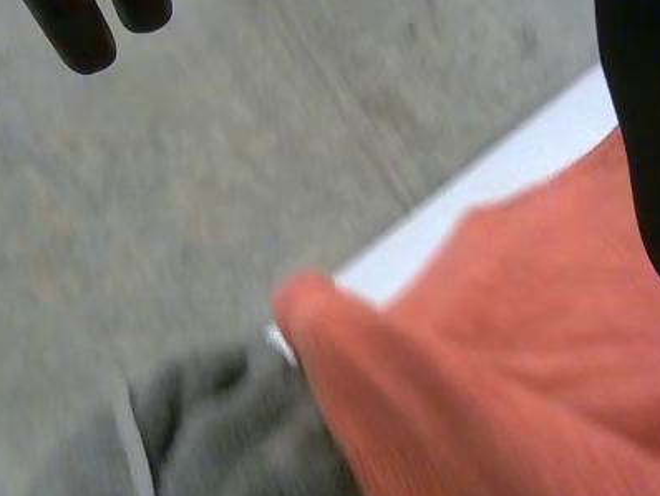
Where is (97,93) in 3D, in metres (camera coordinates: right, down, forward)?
(-0.195, -0.129, 0.539)

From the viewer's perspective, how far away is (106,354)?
562mm

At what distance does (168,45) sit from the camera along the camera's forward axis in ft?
1.824

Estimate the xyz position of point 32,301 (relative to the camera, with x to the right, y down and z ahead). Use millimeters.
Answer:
(-244, 43, 537)

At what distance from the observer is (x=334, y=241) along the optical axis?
62.5cm

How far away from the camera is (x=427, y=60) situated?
0.640 m

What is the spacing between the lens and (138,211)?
22.05 inches

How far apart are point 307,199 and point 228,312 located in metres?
0.127

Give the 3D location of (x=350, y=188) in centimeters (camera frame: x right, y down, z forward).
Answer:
(2.0, -5.8, 62.6)

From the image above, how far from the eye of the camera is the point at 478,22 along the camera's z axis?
65.5cm

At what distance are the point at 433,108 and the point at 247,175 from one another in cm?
20.1

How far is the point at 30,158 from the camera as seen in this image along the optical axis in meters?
0.525

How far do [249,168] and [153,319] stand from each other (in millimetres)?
158

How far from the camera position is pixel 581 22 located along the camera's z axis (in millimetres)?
697

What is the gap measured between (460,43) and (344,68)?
0.427ft

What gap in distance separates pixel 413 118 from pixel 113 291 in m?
0.325

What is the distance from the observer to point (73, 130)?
0.535 metres

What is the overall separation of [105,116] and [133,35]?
7.3 centimetres
